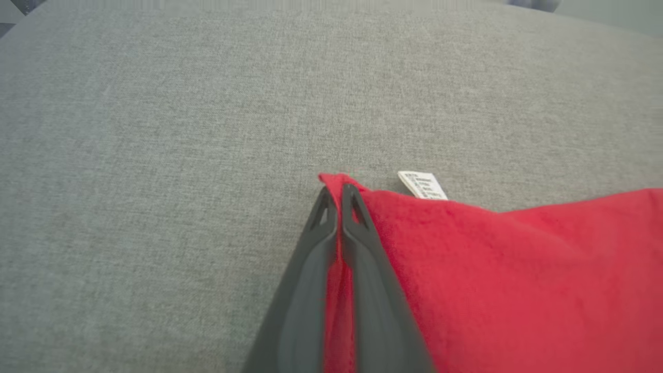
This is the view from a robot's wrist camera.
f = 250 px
(1) How distant is the surface at (x=609, y=282) from the surface at (x=521, y=153), in millimeters?
Solution: about 73 mm
(2) The label at (x=422, y=185) — depth, in millimeters?
Solution: about 121 mm
(3) Using depth, how far is the surface at (x=83, y=55) from the label at (x=422, y=185), in millimeters?
Solution: about 221 mm
